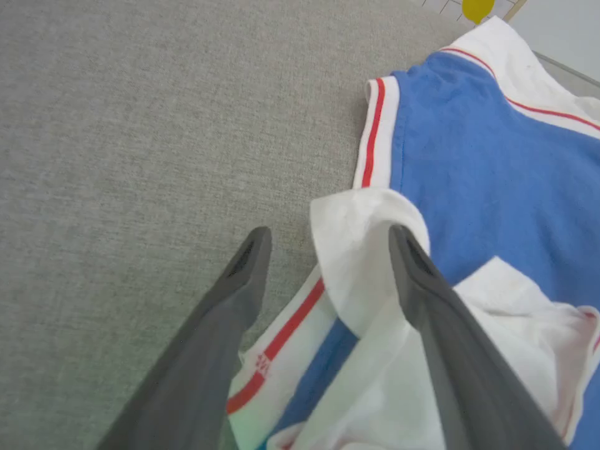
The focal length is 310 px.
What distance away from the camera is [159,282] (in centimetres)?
11.6

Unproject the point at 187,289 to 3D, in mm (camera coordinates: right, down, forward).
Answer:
(-42, 24, 118)

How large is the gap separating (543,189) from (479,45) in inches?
4.70

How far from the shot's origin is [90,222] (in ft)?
0.390

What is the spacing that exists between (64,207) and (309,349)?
107mm

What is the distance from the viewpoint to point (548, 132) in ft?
0.659

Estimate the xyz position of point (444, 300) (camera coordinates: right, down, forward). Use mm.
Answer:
(36, 19, 76)

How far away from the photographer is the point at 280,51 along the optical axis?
174 millimetres

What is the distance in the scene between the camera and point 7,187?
0.385ft

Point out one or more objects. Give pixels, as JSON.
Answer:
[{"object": "white sleeve", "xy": [366, 250]}]

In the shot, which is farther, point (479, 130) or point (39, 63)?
point (479, 130)

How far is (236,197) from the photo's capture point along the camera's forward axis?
0.440 ft

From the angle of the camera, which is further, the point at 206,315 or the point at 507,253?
the point at 507,253

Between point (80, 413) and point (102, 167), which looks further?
point (102, 167)

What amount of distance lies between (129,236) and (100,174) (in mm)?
29

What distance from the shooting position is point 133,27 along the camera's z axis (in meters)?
0.157

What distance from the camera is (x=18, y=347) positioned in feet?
0.333

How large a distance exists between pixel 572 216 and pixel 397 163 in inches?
4.86
